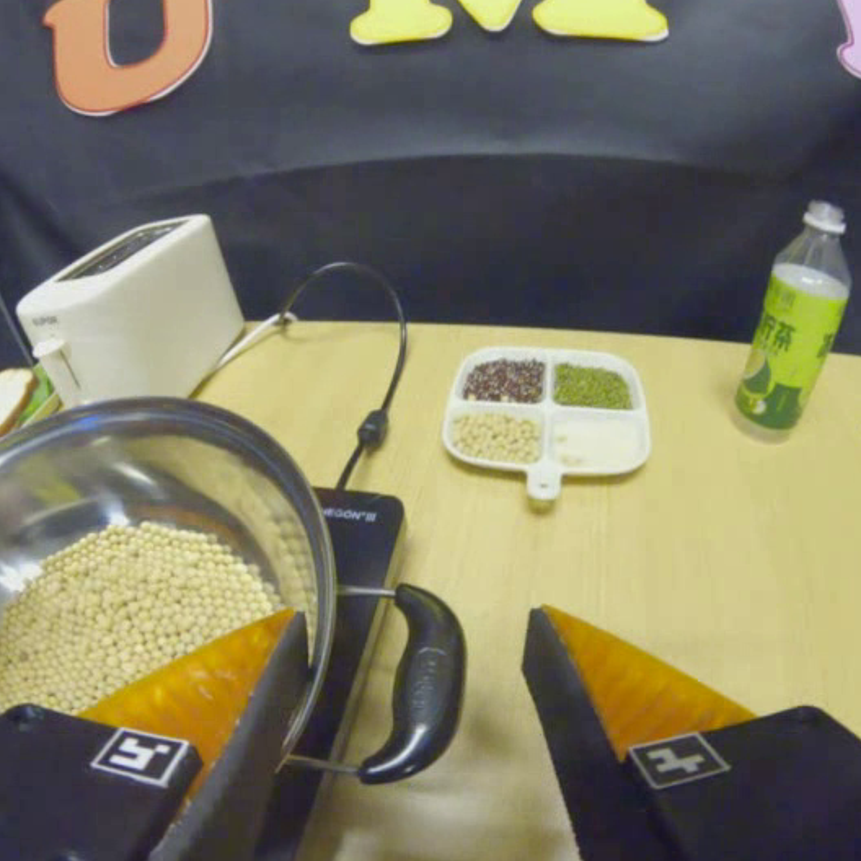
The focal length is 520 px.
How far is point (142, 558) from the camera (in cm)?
24.7
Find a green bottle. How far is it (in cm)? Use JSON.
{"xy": [806, 287], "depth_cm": 28.1}
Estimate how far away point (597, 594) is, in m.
0.291
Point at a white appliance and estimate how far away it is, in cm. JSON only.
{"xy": [131, 320], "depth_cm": 37.5}
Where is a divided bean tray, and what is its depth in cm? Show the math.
Location: (596, 437)
Endpoints: (442, 425), (648, 425)
Size in the image = 648 - 442 = 206 px
Actual size ≈ 16.4 cm
Distance from the camera = focal length · actual size / size in the image = 520 · 16.4 / 206 = 41.4 cm
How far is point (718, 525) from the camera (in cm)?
31.5
